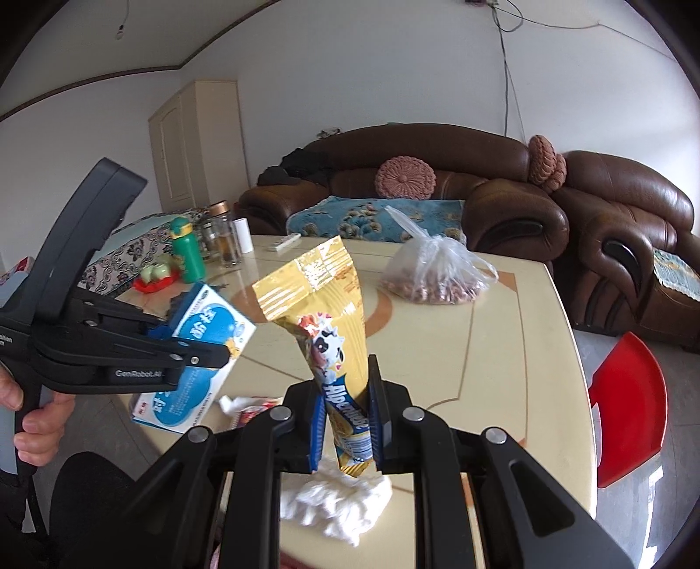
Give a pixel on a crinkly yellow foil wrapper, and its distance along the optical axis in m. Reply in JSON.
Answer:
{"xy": [323, 315], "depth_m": 0.082}

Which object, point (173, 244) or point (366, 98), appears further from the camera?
point (366, 98)

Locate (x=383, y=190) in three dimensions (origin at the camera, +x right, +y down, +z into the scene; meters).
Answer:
(0.216, -0.624, 1.504)

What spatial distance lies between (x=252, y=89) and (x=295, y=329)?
303.8 cm

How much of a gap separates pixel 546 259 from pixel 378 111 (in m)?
1.596

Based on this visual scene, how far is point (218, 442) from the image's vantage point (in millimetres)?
67

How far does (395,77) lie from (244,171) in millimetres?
1883

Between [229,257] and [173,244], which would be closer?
[173,244]

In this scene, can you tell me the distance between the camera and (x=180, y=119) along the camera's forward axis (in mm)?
1966

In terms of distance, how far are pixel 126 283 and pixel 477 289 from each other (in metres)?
1.906

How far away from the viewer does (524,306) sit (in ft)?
1.517

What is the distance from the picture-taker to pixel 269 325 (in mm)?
498

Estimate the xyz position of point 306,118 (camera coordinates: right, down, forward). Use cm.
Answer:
(-35.7, -155.3, 197.6)

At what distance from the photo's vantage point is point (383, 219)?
1.231 m

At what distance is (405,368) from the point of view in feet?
1.228

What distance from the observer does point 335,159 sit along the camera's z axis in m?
1.780

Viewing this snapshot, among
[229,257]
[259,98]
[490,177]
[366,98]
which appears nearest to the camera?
[229,257]

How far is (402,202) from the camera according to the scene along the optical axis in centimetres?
136.6
